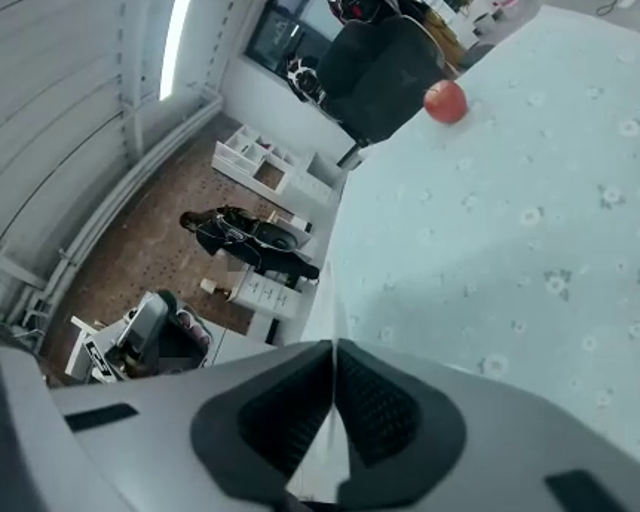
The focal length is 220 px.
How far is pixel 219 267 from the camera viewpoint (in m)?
2.886

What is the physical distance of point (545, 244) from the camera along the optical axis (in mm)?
147

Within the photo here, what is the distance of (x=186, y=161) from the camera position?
3078mm

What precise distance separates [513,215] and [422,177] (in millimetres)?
203

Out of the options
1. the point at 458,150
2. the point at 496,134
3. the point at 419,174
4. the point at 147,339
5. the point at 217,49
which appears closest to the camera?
the point at 147,339

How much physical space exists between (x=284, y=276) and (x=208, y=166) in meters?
2.134

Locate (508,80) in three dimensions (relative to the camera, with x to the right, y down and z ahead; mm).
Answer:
(321, -294, 239)

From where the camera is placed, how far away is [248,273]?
2517 millimetres

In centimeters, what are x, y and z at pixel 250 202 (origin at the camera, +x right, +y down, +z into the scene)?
(-112.4, -84.0, 346.1)

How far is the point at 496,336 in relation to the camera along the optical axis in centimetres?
16.1

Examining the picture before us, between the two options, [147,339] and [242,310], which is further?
[242,310]

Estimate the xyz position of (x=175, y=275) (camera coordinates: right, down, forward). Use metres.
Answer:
(-1.791, 0.266, 2.578)

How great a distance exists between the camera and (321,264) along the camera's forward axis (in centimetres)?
264.3

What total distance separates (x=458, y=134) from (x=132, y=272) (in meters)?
3.224

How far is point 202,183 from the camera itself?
3.122 m

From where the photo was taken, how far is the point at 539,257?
14.9 centimetres

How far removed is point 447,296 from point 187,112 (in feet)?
15.044

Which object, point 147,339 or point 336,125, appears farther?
point 336,125

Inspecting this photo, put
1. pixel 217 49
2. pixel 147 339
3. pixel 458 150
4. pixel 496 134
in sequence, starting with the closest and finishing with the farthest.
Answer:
pixel 147 339 < pixel 496 134 < pixel 458 150 < pixel 217 49

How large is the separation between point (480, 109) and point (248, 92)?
4158 mm

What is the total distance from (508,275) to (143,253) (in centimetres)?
328.2

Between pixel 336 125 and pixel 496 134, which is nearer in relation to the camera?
pixel 496 134

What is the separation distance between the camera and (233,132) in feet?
12.070
